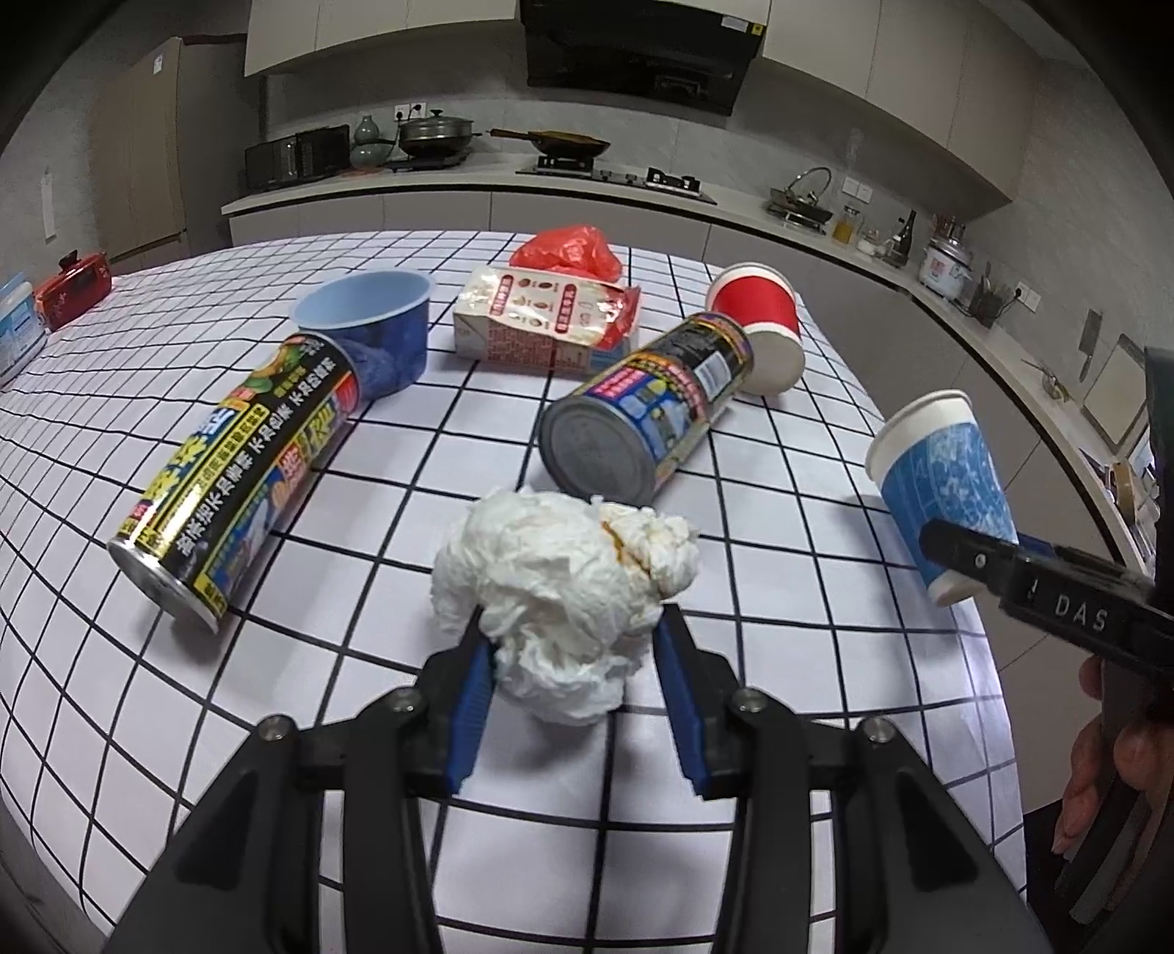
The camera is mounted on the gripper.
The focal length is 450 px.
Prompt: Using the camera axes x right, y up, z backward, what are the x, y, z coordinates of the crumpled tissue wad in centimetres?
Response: (-0.2, -2.1, -9.7)

